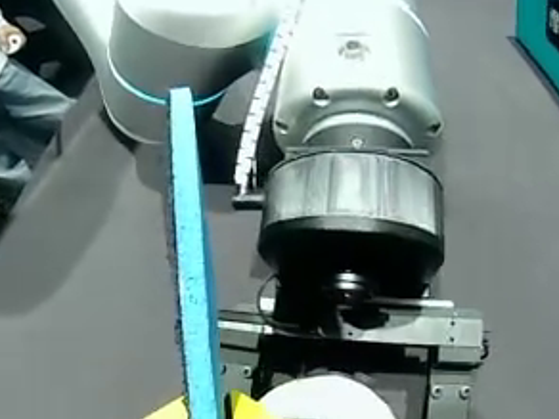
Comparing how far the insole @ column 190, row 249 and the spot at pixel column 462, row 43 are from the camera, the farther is the spot at pixel column 462, row 43.
